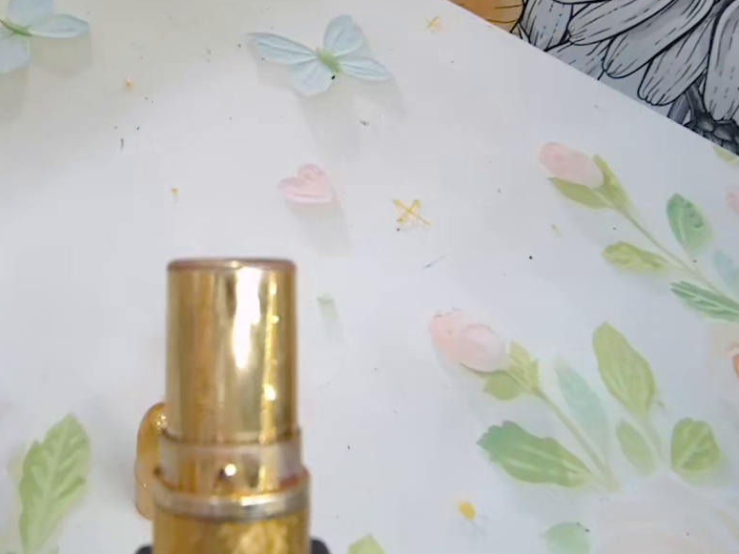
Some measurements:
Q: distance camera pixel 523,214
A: Pixel 523,214 has a depth from the camera of 45.7 cm.
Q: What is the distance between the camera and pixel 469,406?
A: From the lens, pixel 469,406 is about 35.4 cm away.
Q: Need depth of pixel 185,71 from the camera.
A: The distance between the lens and pixel 185,71 is 45.8 cm.
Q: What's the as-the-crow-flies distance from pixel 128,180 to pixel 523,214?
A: Pixel 128,180 and pixel 523,214 are 26.1 cm apart.
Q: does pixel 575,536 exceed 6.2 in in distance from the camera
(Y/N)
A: Y
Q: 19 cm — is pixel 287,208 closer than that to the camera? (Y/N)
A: N
